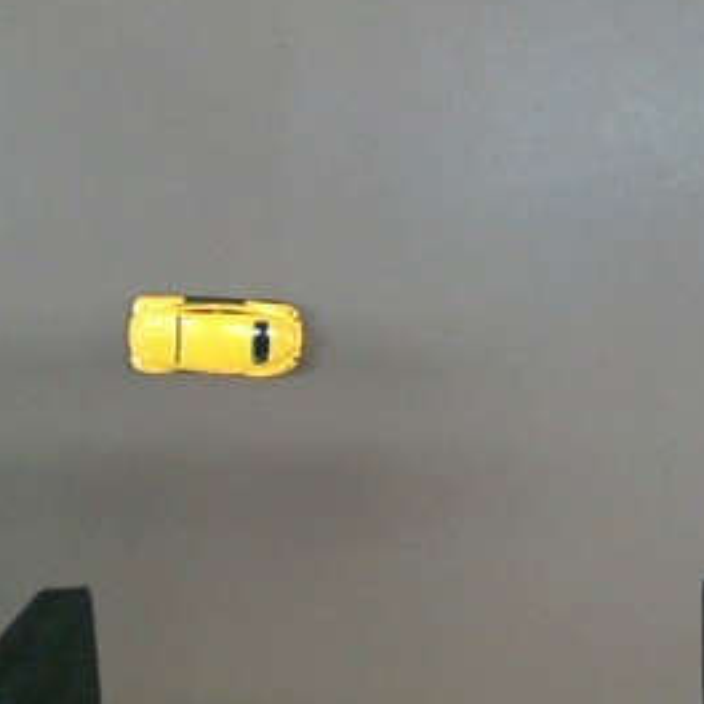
How broad is the yellow car?
Options: 4.3cm | 1.8cm | 2.8cm
4.3cm

What is the longest dimension of the yellow car?
Options: 5.2cm | 10.4cm
10.4cm

Depth reading at the yellow car?
Options: 61.1cm | 131.9cm
61.1cm

